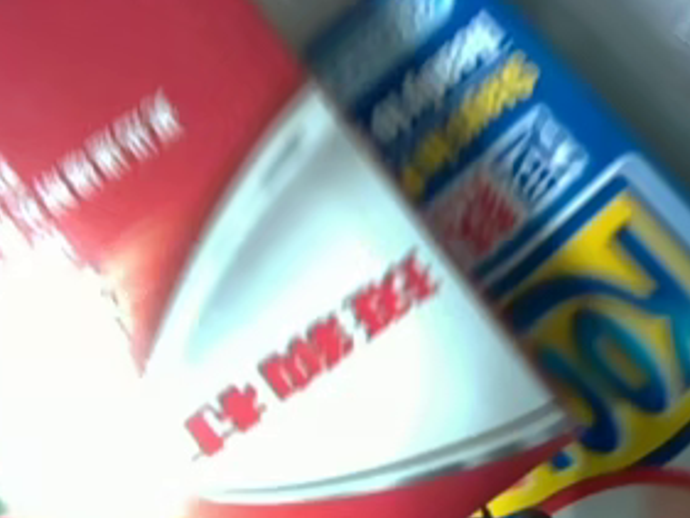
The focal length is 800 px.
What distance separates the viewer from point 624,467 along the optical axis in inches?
4.64

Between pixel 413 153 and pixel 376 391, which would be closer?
pixel 376 391

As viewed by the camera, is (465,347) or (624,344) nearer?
(465,347)

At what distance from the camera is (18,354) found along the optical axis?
0.346ft

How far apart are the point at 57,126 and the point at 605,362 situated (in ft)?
0.27

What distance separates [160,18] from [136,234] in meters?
0.03

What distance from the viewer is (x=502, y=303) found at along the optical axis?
0.401 ft

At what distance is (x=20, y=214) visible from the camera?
10.6cm

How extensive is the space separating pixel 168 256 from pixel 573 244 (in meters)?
0.06

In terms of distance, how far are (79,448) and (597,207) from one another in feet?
0.26

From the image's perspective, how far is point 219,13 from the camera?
10.3cm

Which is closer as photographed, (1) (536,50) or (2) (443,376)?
(2) (443,376)

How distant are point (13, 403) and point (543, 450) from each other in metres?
0.07

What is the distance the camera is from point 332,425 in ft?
0.33

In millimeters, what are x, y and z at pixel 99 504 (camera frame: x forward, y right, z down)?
(104, -29, 30)

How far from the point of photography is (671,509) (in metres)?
0.12

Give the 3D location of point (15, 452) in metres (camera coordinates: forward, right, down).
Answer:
(0.106, -0.039, 0.024)

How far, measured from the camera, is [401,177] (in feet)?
0.42

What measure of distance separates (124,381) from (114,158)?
27 mm

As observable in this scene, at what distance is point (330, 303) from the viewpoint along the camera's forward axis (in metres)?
0.10

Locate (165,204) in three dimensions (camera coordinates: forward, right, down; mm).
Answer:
(103, -21, -6)
